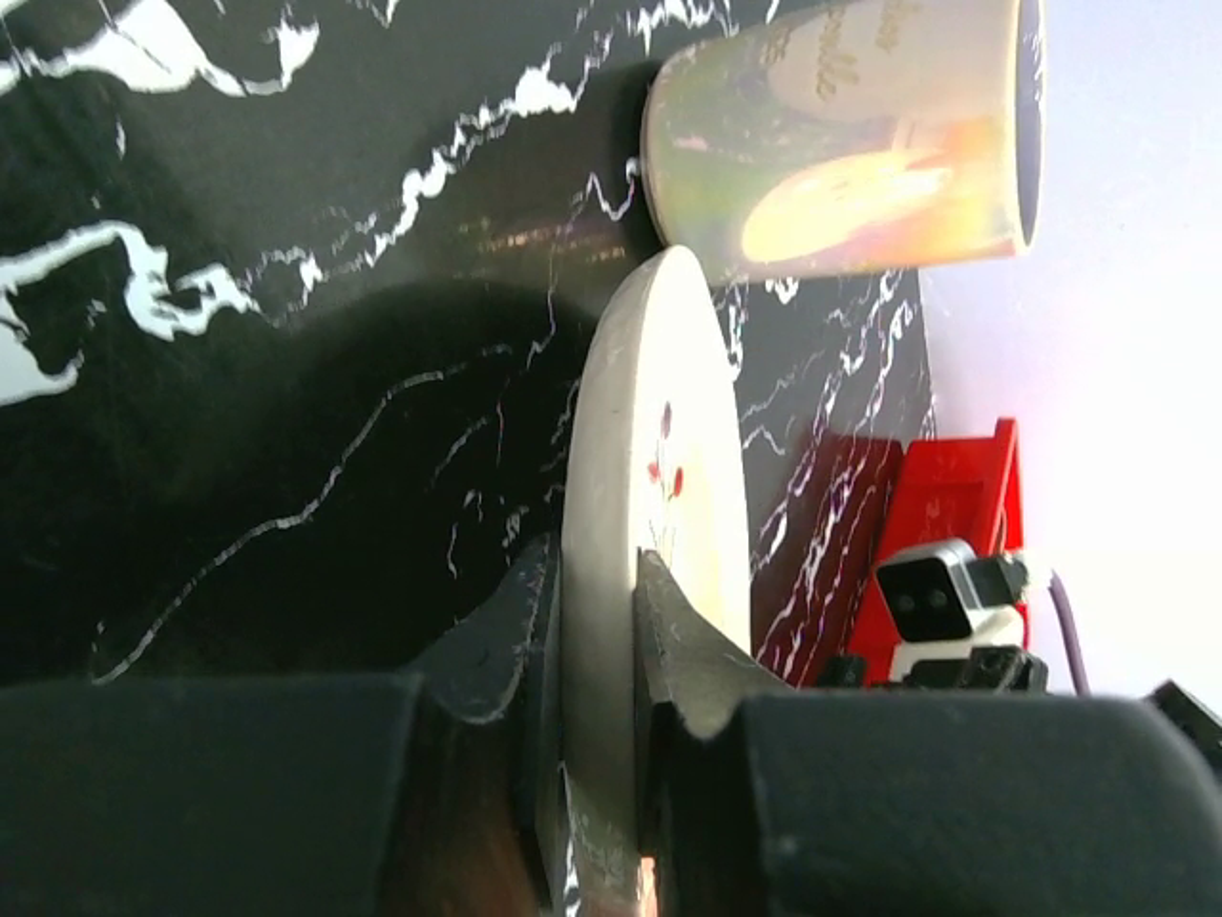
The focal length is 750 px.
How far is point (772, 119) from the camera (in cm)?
22.4
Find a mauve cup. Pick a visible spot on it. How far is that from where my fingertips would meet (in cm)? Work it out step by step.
Where the fingertips would meet: pixel (604, 562), depth ≈ 14.9 cm
Mauve cup: pixel (846, 134), depth ≈ 21.3 cm
Forward = object depth − fingertip depth = 21.3 − 14.9 = 6.4 cm
Right of the fingertips ≈ 6.9 cm
Down from the fingertips ≈ -11.5 cm
Total distance = √(forward² + right² + down²) = √(6.4² + 6.9² + (-11.5)²) = 14.9 cm
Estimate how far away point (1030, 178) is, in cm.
24.8
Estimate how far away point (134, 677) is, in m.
0.13
